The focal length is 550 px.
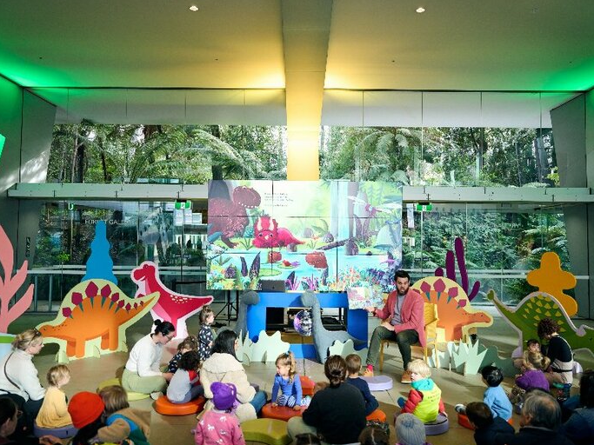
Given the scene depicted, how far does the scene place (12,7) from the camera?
25.8ft

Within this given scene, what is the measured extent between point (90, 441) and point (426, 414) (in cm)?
311

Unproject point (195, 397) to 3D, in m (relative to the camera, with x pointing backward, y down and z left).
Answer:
(-6.04, 1.91, 1.11)

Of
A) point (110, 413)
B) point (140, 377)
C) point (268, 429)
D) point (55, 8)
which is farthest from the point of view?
point (55, 8)

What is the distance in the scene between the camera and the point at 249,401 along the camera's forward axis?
561cm

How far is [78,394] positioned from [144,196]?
30.9 ft

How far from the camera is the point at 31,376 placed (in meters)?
5.21

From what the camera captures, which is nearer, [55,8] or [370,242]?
[55,8]

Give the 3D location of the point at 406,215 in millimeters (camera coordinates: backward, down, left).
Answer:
(-13591, -184, -2699)

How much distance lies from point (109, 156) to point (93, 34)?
15.5 ft

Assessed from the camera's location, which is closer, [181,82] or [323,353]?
[323,353]

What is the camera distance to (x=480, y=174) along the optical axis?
13.3 metres

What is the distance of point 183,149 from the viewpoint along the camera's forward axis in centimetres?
1347

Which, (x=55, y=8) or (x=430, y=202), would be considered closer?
(x=55, y=8)

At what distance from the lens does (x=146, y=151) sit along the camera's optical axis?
43.7 ft

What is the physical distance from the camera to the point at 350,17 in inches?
320

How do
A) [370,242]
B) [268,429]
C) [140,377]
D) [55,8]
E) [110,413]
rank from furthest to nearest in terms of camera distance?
[370,242], [55,8], [140,377], [268,429], [110,413]

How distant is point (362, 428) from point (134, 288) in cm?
1076

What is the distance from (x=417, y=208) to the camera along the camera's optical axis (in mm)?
12807

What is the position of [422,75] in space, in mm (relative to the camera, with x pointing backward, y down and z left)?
(-11299, -3033, -2576)

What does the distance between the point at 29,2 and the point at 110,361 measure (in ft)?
17.3

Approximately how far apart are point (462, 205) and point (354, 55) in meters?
5.52

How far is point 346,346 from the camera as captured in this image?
316 inches
